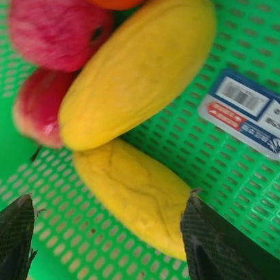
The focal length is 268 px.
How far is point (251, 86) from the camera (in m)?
0.15
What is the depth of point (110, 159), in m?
0.19
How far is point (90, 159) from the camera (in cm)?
19.1
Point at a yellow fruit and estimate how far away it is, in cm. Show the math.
Pixel: (143, 197)
Opposite edges: (118, 219), (164, 166)
Size in pixels = √((164 - 118)² + (219 - 166)²) = 70 px
True size ≈ 4.7 cm
Distance from the camera = focal length · true size / size in pixels = 268 · 4.7 / 70 = 18.0 cm
